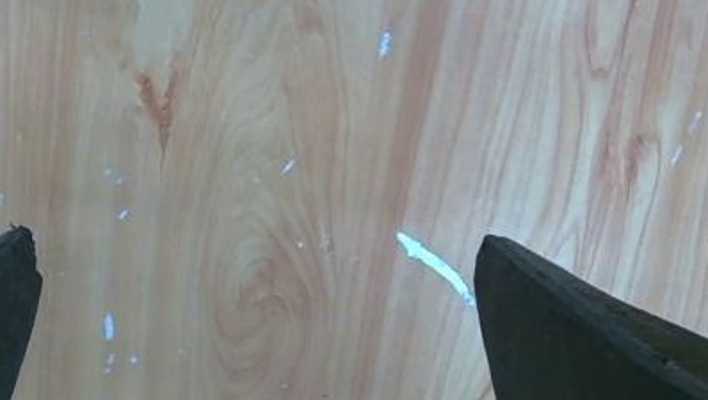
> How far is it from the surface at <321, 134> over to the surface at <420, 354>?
Approx. 7.7 cm
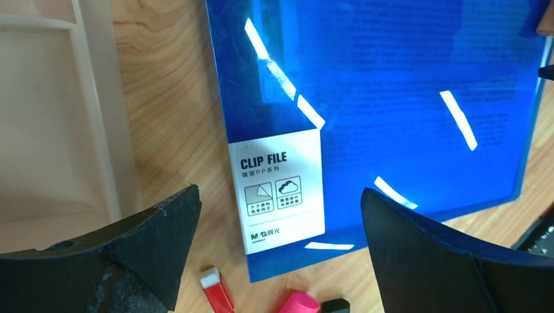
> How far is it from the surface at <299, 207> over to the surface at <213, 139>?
Approx. 6.5 cm
